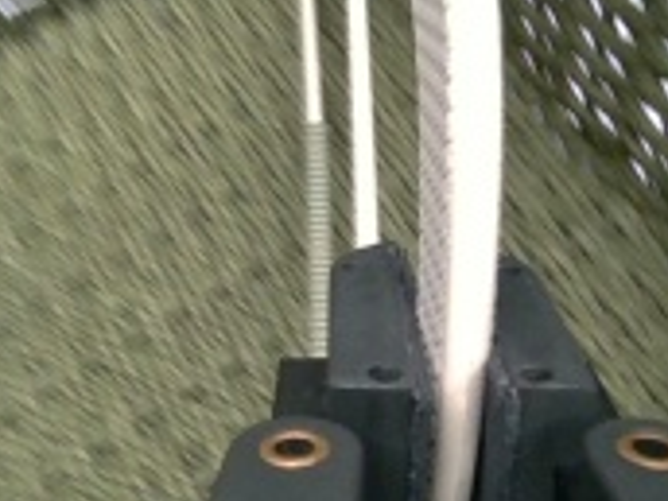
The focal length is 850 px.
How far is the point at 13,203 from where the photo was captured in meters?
0.26

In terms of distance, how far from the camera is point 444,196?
8.3 centimetres

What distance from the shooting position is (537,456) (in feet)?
0.26

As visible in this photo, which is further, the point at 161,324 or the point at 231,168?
the point at 231,168

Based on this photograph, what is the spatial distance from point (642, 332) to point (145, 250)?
138 millimetres

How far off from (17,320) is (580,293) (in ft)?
0.51

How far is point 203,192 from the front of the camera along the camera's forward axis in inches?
9.90

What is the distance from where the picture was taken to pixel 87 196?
0.26 m

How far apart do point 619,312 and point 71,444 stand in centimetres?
14.5

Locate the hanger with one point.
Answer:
(467, 172)

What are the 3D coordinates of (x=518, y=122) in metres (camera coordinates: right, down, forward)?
(0.055, -0.038, 0.253)

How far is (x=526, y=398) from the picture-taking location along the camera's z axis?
78 mm

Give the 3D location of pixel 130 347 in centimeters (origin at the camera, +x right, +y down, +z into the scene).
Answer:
(-5.5, 2.6, 22.8)

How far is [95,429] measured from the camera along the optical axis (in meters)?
0.22

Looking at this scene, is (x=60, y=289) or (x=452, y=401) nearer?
(x=452, y=401)

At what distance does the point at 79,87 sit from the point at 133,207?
0.179 ft

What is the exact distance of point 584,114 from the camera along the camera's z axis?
0.23 meters

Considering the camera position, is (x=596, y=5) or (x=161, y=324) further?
(x=161, y=324)
